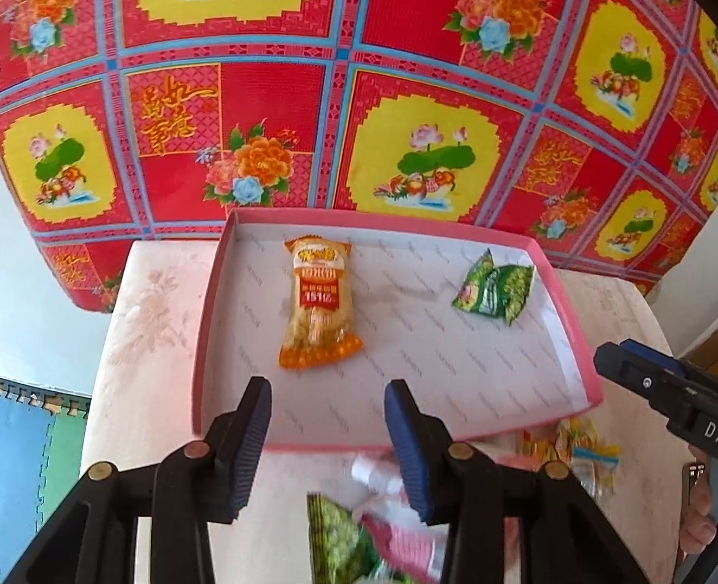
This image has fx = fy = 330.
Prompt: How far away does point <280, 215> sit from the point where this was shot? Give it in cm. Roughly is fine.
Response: 25 cm

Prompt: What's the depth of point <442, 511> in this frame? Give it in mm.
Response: 64 mm

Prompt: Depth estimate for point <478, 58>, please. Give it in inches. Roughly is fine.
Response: 7 in

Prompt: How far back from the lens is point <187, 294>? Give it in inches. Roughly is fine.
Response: 9 in

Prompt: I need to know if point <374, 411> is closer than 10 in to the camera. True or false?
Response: true

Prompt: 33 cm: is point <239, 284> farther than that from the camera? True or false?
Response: false

